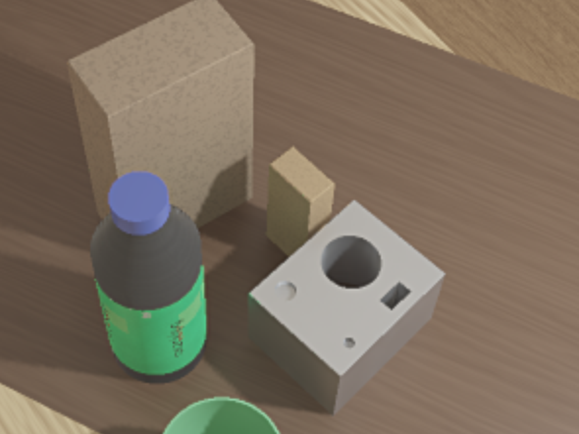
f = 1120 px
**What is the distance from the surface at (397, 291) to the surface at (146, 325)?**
15.5 centimeters

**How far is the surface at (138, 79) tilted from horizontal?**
0°

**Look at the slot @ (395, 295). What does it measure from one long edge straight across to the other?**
1.0 centimeters

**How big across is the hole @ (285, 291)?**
1.3 centimeters

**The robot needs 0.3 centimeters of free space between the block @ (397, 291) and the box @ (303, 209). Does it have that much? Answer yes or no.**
yes

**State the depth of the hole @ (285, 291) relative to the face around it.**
0.4 centimeters

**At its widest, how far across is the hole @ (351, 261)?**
3.6 centimeters

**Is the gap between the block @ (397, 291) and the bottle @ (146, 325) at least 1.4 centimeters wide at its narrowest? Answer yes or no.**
yes

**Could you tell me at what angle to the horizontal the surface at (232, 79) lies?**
90°

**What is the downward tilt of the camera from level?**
59°

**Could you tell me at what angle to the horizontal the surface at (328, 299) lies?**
0°

